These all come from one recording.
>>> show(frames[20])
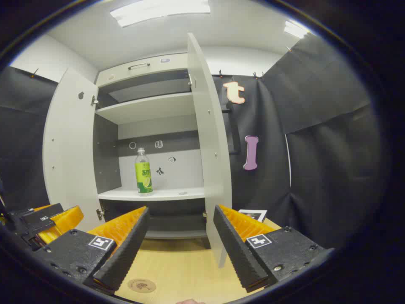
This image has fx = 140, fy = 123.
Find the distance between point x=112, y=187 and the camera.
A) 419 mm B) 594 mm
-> B
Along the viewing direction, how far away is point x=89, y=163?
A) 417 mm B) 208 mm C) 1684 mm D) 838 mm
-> A
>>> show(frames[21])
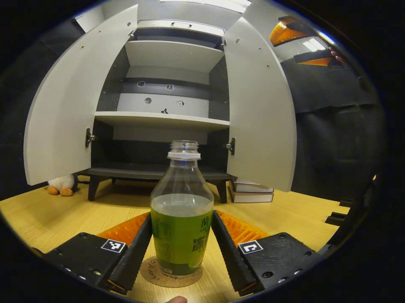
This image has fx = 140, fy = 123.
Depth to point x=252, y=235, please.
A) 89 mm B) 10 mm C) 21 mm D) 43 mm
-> A
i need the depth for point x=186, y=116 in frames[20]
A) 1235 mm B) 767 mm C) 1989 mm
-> B
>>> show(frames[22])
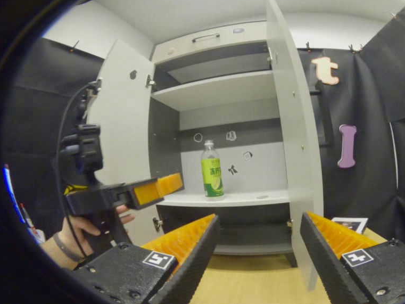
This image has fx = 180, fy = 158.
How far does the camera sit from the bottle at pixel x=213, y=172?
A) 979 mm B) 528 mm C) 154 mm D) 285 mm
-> B
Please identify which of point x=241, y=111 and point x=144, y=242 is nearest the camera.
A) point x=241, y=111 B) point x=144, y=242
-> B
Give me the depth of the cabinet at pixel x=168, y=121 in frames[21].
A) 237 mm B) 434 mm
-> B
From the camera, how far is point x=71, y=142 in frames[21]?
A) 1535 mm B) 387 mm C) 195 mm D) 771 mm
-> C
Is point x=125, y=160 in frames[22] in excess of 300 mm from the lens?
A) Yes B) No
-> A
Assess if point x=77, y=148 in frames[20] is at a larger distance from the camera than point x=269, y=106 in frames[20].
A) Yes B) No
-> B
